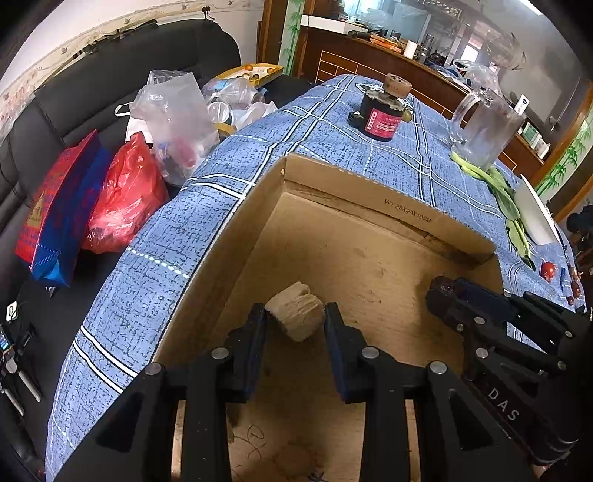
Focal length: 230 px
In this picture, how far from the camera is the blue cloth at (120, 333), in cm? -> The camera is 9.9 cm from the blue cloth at (120, 333).
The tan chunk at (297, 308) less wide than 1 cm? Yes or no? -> no
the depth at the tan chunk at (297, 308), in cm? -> Its depth is about 10.5 cm.
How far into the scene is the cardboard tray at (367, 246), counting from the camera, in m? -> Maybe 0.166 m.
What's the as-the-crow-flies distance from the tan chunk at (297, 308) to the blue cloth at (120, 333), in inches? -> About 4.2 in apart.
